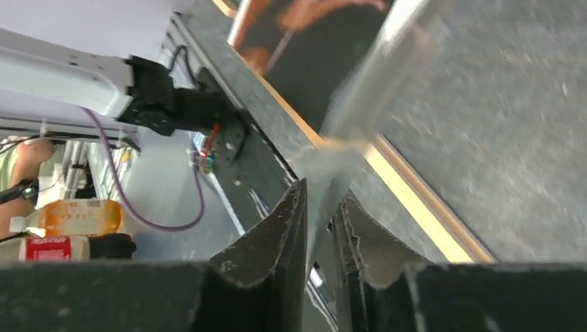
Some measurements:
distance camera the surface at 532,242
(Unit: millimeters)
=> 271 mm.
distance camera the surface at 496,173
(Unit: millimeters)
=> 293 mm.
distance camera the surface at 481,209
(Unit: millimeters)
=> 300 mm.
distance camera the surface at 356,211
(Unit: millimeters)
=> 111 mm.
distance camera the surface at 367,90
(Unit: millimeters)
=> 394 mm.
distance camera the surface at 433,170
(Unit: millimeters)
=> 335 mm.
